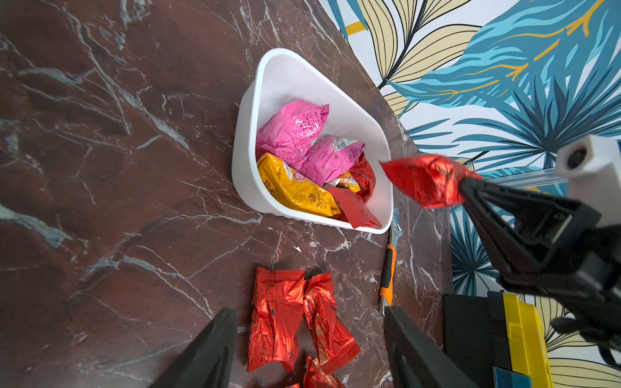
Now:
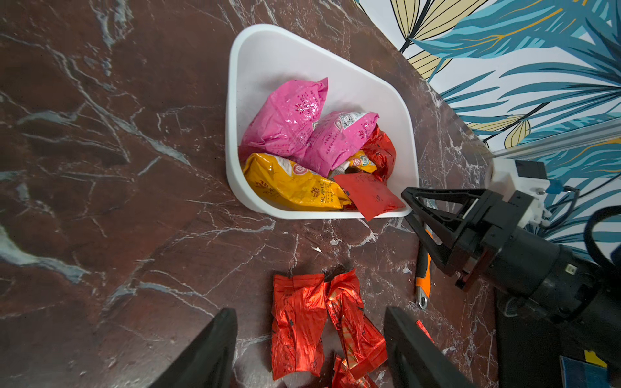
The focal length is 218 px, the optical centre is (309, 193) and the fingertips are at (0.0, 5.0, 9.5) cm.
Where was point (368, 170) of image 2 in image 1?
[354, 189]
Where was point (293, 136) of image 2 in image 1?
[295, 148]
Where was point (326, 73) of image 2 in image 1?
[327, 100]
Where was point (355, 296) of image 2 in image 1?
[329, 296]
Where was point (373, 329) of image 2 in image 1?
[343, 329]
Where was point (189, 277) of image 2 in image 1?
[174, 258]
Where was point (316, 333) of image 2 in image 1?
[294, 325]
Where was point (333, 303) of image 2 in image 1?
[309, 301]
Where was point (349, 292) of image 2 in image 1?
[325, 292]
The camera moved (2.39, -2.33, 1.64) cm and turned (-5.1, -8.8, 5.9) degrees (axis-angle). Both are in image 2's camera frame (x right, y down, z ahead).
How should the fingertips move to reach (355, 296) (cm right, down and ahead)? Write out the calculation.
In image 1: (329, 296)
Lens distortion: small
Corrected for the turn = (329, 296) rotated by (5.1, 8.8, -5.9) degrees = (372, 272)
Shift in y = 272 − 296 = -24 px
Pixels from centre = 272 − 193 = 79 px
Depth = (focal length × move down − pixels from centre × move ahead) ÷ shift = (218 × (-2.33) − 79 × 1.64) ÷ (-24) = (-507.94 − 129.56) ÷ (-24) = -637.5 ÷ (-24) = 26.6 cm
Right of the camera ≈ 5.6 cm
Down from the camera ≈ 11.8 cm
From the fingertips = (right, down, depth) − fingertips = (5.6, 11.8, 26.6) − (0.0, 5.0, 9.5) = (5.6, 6.8, 17.1) cm
If I closed now, would that point be between the fingertips? no
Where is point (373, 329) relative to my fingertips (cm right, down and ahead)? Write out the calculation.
In image 1: (343, 329)
Lens distortion: small
Corrected for the turn = (343, 329) rotated by (5.1, 8.8, -5.9) degrees = (389, 302)
Shift in y = 302 − 329 = -27 px
Pixels from centre = 302 − 193 = 109 px
Depth = (focal length × move down − pixels from centre × move ahead) ÷ shift = (218 × (-2.33) − 109 × 1.64) ÷ (-27) = (-507.94 − 178.76) ÷ (-27) = -686.7 ÷ (-27) = 25.4 cm
Right of the camera ≈ 7.4 cm
Down from the camera ≈ 14.9 cm
From the fingertips = (right, down, depth) − fingertips = (7.4, 14.9, 25.4) − (0.0, 5.0, 9.5) = (7.4, 9.9, 15.9) cm
If I closed now, would that point be between the fingertips? no
